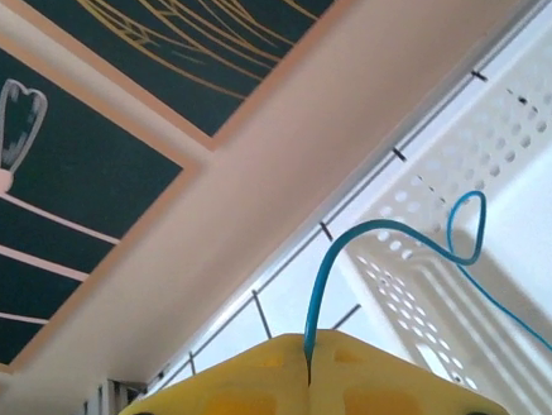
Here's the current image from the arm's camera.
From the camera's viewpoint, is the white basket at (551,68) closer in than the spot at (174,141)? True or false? true
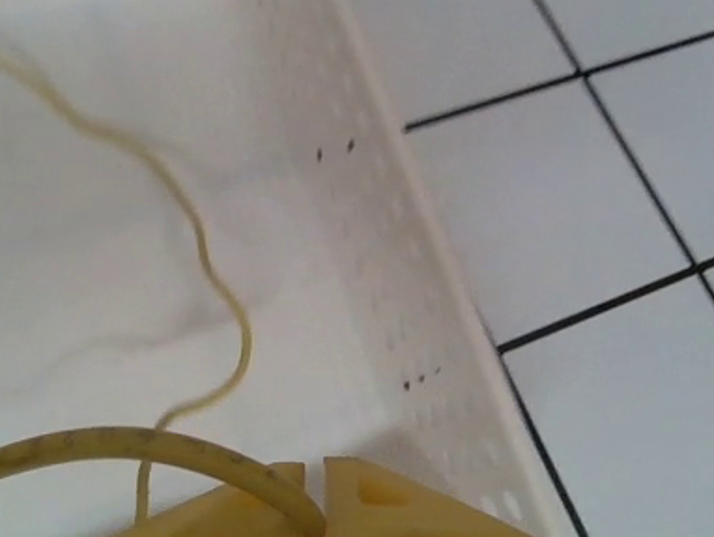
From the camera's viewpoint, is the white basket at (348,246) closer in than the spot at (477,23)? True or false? true
